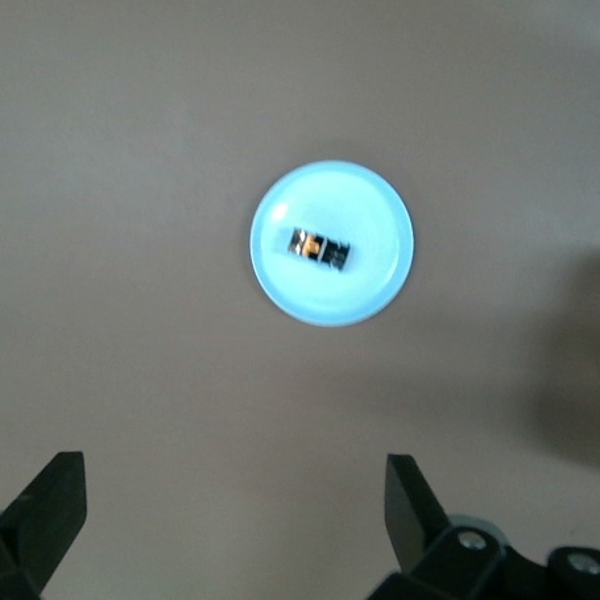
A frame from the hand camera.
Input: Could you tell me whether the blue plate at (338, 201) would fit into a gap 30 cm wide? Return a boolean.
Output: true
